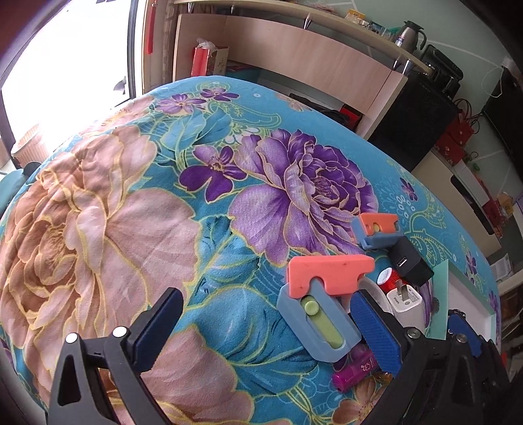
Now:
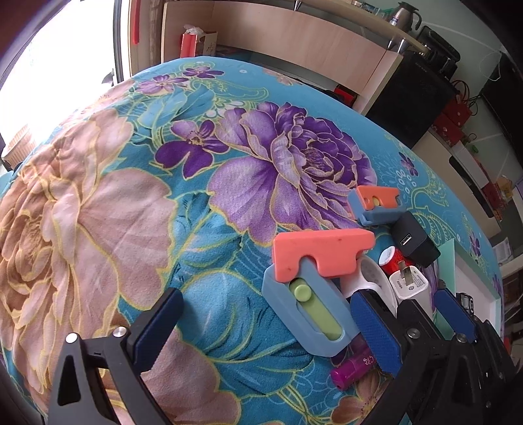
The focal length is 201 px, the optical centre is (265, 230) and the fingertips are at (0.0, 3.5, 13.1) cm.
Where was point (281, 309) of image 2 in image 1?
[293, 321]
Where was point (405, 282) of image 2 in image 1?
[401, 298]
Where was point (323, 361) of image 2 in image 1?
[326, 366]
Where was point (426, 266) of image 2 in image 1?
[420, 285]
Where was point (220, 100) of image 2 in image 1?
[237, 125]
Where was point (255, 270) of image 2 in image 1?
[270, 287]
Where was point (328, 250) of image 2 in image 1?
[334, 272]
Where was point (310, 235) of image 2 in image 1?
[320, 260]
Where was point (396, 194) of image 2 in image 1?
[395, 219]
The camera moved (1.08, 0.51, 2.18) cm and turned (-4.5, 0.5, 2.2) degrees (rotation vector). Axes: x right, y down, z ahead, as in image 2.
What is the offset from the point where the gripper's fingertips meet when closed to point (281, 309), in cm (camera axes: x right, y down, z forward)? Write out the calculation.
Match in image 1: (293, 321)
Lens distortion: too large to triangulate
Estimated depth: about 11.1 cm
Right of the camera: about 1.0 cm
Down from the camera: about 4.6 cm
From the fingertips = (right, down, depth) - fingertips = (1.0, 4.6, 11.1) - (0.0, 3.5, 13.1) = (1.0, 1.1, -2.0) cm
Is that point where the fingertips would close? yes
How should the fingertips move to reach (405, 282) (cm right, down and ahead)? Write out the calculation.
Match in image 1: (401, 298)
Lens distortion: too large to triangulate
Estimated depth: about 12.5 cm
Right of the camera: about 10.9 cm
Down from the camera: about 4.0 cm
From the fingertips = (right, down, depth) - fingertips = (10.9, 4.0, 12.5) - (0.0, 3.5, 13.1) = (10.9, 0.5, -0.6) cm
Is that point where the fingertips would close? no
